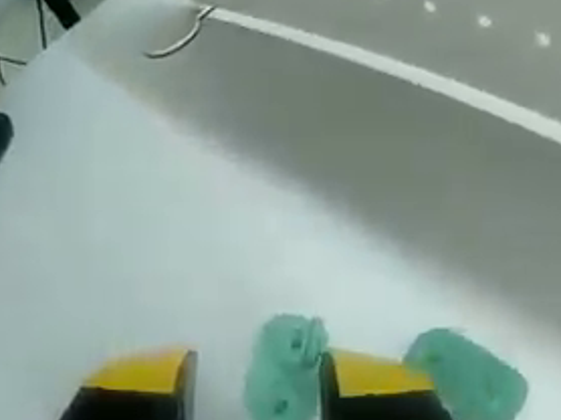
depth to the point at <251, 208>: 19.3 cm
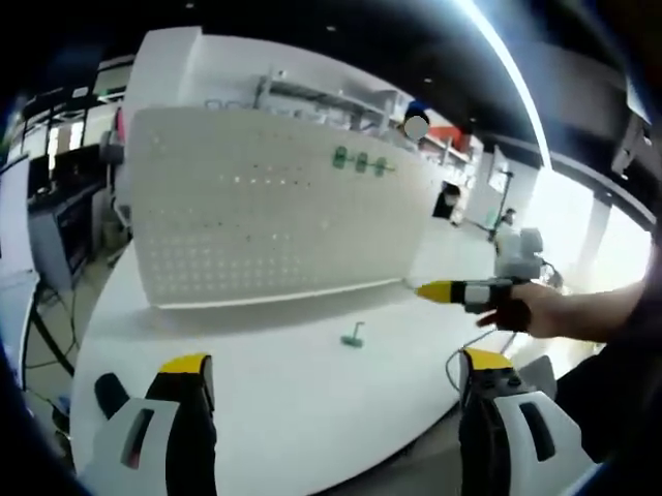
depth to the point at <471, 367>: 7.7 cm
